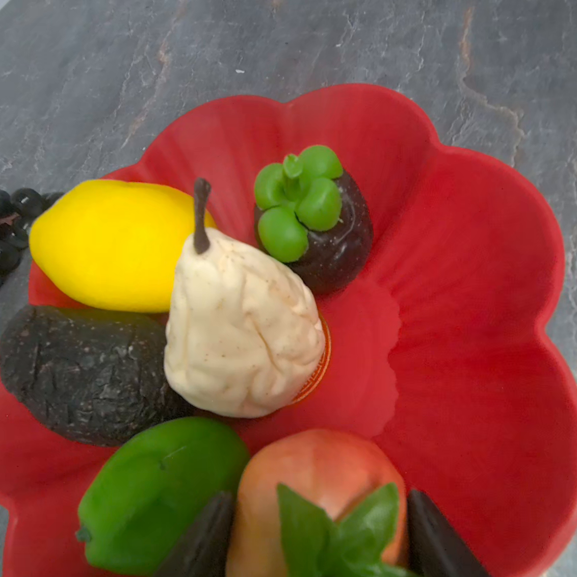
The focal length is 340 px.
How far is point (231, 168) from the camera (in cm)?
20.7
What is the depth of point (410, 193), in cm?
17.2
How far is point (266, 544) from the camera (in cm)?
7.6
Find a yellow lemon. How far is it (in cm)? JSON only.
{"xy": [105, 243], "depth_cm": 14.8}
